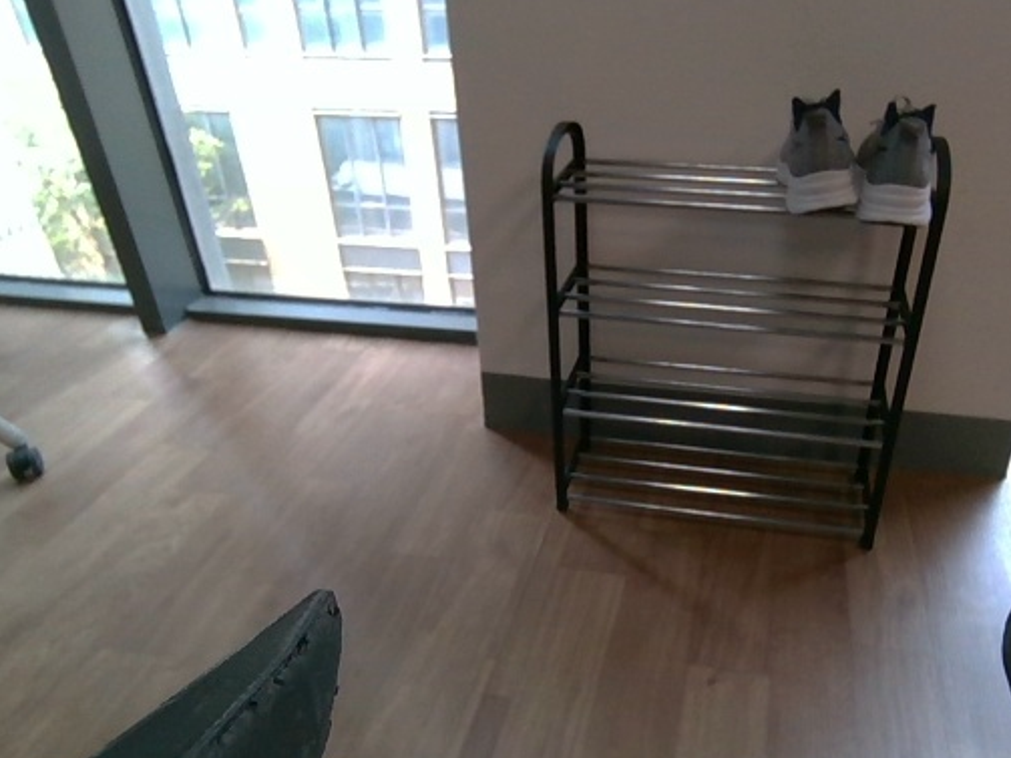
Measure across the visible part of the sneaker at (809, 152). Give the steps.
Real size ≈ 8.0 cm
Edge pixels: (781, 157), (848, 146)
Size in the image = √((848 - 781)² + (157 - 146)²) = 68 px
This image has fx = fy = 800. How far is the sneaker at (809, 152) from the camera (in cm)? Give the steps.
Distance from the camera = focal length · real size / size in the image = 800 · 8.0 / 68 = 94.1 cm
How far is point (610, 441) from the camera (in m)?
1.364
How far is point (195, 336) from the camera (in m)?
1.724
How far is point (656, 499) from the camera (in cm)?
125.0
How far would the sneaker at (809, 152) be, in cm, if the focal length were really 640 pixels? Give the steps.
Distance from the camera = focal length · real size / size in the image = 640 · 8.0 / 68 = 75.3 cm
